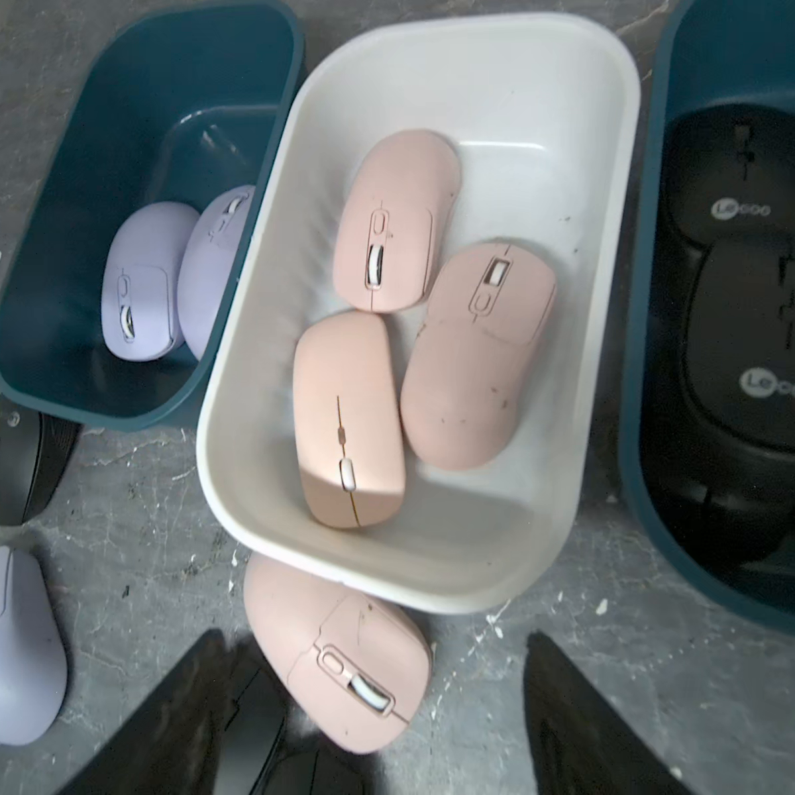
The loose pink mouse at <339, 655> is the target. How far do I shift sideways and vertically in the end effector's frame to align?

left by 19mm, down by 95mm

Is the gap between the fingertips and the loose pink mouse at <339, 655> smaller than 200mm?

yes

